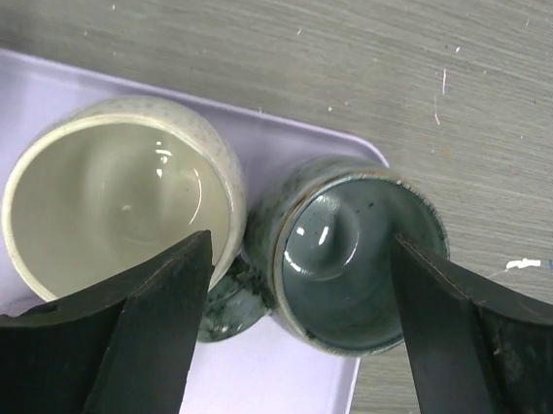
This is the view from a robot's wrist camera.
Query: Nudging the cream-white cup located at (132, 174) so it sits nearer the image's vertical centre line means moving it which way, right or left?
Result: Right.
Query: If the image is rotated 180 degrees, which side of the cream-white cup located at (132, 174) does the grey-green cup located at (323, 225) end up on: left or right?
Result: Left.
